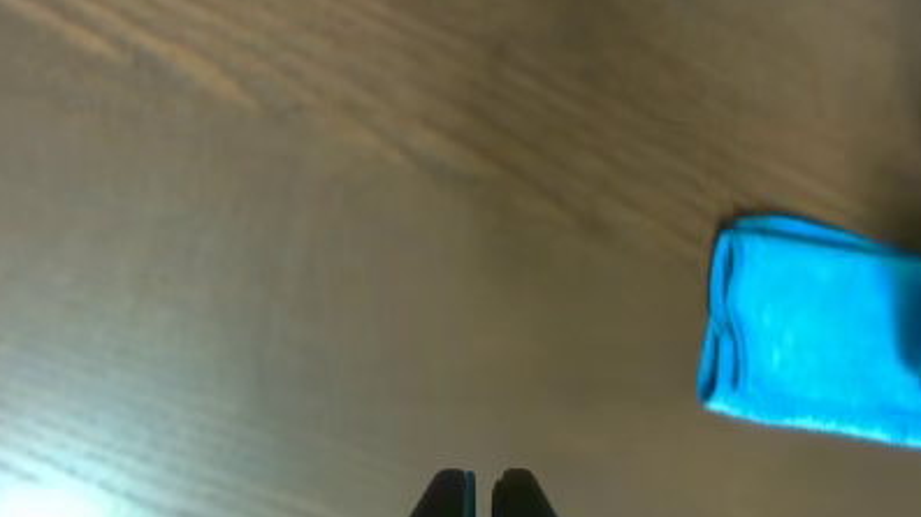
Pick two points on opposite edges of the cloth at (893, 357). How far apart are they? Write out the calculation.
Actual span ≈ 10.5 cm
Endpoints: (883, 441), (906, 254)
Apparent span = √((906 - 883)² + (441 - 254)²) = 188 px
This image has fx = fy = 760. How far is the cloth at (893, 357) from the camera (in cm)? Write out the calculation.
Depth = focal length × actual span / apparent span = 760 × 10.5 / 188 = 42.4 cm
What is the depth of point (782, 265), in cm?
40.3
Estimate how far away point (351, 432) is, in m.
0.34
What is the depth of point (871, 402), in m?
0.41
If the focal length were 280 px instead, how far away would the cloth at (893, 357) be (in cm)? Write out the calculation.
Depth = focal length × actual span / apparent span = 280 × 10.5 / 188 = 15.6 cm
